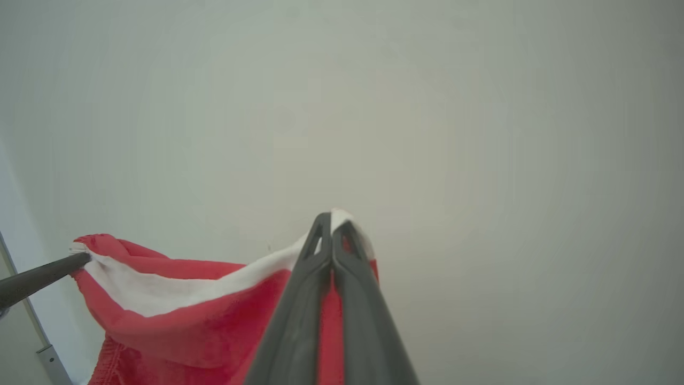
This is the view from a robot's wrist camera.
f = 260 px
For pixel 327,25 versus pixel 614,164, the deeper object is pixel 327,25.
From the viewpoint of this photo, pixel 379,209 is 393 mm away.
The nearer to the camera, of pixel 435,334 and pixel 527,55, is pixel 527,55.
Pixel 346,148 is at a depth of 410 mm.
The camera sees pixel 458,339 at a depth of 381 mm.
